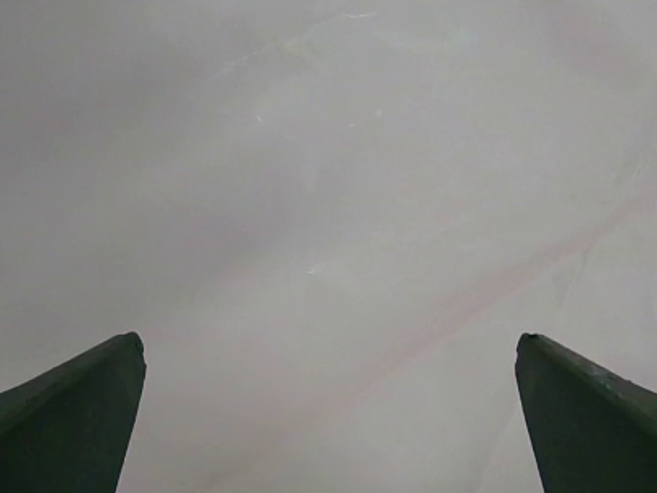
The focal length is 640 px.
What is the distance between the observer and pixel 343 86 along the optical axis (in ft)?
0.793

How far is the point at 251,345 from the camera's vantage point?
0.291 meters

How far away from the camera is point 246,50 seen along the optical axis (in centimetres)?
22.9

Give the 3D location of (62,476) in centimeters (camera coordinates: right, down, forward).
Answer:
(-4.5, 3.8, 10.4)

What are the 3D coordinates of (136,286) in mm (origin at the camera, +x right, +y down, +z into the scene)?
(-81, 17, 266)

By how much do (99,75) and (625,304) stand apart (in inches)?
10.67

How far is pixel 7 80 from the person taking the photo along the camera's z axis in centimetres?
21.8

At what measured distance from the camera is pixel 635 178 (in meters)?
0.288

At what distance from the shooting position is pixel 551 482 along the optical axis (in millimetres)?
123

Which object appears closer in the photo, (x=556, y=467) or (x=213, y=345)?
(x=556, y=467)

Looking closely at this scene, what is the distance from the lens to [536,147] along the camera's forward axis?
0.888 ft

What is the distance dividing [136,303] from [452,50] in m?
0.164

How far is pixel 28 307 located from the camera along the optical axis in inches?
10.26

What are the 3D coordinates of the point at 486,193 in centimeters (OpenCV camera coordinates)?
(6.9, -2.3, 27.6)

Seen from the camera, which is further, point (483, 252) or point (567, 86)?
point (483, 252)

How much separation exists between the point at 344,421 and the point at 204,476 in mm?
79

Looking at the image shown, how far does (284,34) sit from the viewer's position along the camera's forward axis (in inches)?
9.00

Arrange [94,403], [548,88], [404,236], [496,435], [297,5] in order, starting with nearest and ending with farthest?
[94,403] → [297,5] → [548,88] → [404,236] → [496,435]

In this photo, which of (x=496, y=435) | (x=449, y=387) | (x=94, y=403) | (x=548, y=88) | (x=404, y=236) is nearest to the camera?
(x=94, y=403)

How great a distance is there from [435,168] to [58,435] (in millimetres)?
196

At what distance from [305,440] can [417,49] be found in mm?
200

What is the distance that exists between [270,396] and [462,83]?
17.0 centimetres

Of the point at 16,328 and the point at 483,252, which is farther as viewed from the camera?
the point at 483,252
